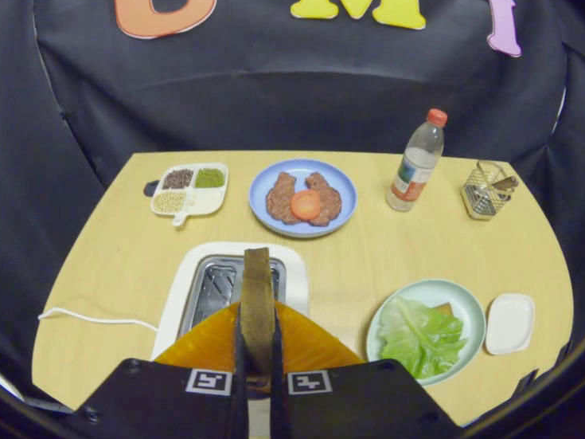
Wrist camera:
Input: Can I get the width of the blue plate at (300,168)? Use mm. Digits only.
Output: 205
Input: camera to the blue plate at (300,168) distance pls
Use mm. Digits only.
Output: 544
Input: How much distance separates the camera from the red cap? Use mm. Digits only.
Output: 313
